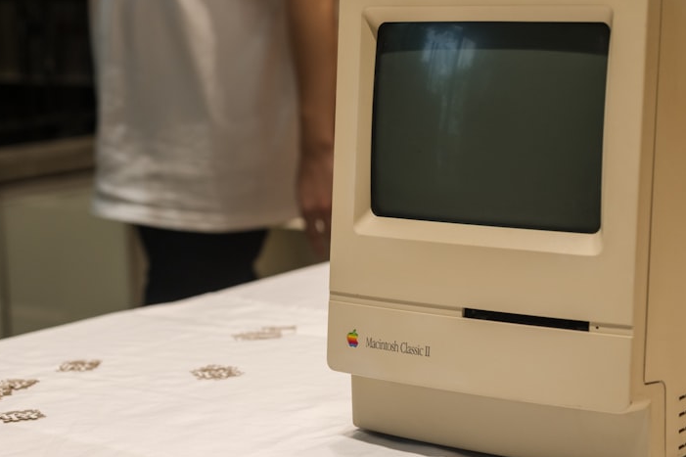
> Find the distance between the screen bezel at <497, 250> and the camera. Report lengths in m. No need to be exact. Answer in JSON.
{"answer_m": 1.13}
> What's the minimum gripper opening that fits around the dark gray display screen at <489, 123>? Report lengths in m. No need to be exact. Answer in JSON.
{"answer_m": 0.16}
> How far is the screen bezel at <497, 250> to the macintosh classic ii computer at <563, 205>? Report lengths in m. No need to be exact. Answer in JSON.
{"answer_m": 0.05}
